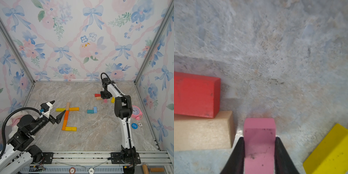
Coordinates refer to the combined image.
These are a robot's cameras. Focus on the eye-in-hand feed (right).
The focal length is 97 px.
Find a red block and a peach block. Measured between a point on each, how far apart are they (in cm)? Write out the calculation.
Red block: pixel (175, 91), depth ≈ 7.8 cm
Peach block: pixel (196, 132), depth ≈ 8.7 cm
Difference in the image plane ≈ 3.6 cm
Depth difference = 8.7 - 7.8 = 0.9 cm
Straight-line distance = sqrt(difference in the image plane^2 + depth difference^2) = sqrt(3.6^2 + 0.9^2) = 3.7 cm
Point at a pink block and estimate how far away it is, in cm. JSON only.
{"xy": [259, 144], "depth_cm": 8.8}
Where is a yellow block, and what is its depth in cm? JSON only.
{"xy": [336, 150], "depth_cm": 9.4}
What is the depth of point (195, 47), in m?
0.082
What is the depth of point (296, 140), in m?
0.109
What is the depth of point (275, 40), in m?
0.083
